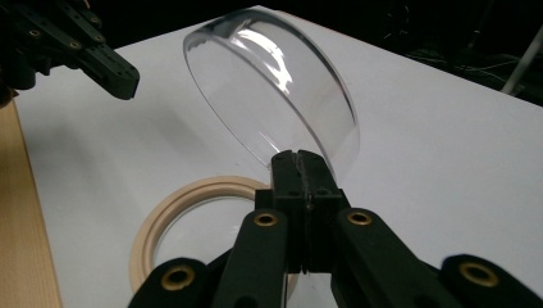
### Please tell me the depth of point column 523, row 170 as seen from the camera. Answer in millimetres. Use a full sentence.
Seen from the camera, point column 523, row 170 lies at a depth of 267 millimetres.

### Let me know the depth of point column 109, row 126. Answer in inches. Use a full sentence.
Relative to the camera, point column 109, row 126 sits at a depth of 13.6 inches.

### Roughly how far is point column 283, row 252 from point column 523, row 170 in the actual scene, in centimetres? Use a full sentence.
The Euclidean distance from point column 283, row 252 to point column 523, row 170 measures 31.8 centimetres.

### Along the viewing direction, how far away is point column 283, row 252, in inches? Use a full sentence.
The camera sees point column 283, row 252 at a depth of 2.3 inches.

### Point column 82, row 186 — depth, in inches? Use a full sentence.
In this image, the depth of point column 82, row 186 is roughly 11.0 inches.

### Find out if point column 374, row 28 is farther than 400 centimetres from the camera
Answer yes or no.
no

